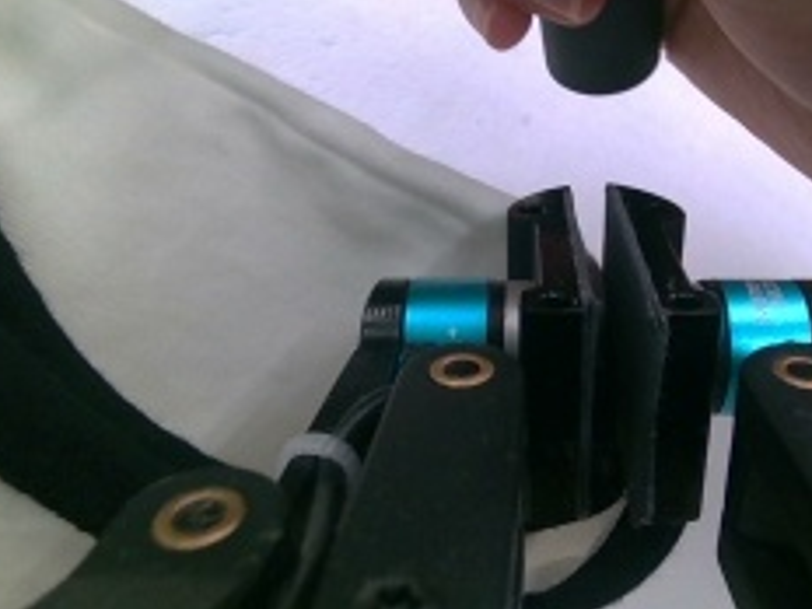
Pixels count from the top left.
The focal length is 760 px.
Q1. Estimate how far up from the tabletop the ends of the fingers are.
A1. ~69 mm.

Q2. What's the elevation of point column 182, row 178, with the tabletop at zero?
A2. ~0 mm.

